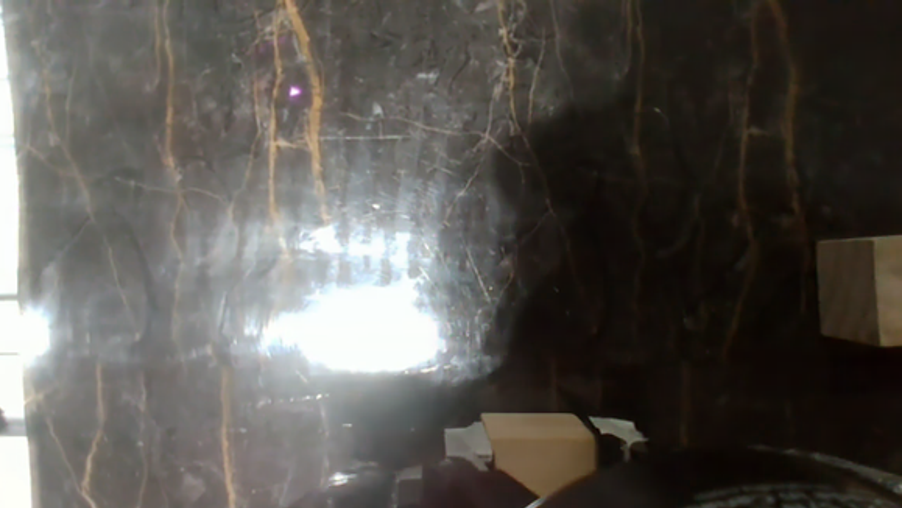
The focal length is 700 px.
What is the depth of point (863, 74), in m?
0.217
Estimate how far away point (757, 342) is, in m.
0.223
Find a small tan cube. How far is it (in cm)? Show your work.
Pixel: (859, 262)
Opposite edges: (859, 239), (859, 342)
Apparent size = 342 - 239 = 103 px
Actual size ~ 2.9 cm
Distance from the camera = focal length * actual size / apparent size = 700 * 2.9 / 103 = 19.7 cm
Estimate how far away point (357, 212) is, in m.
0.224
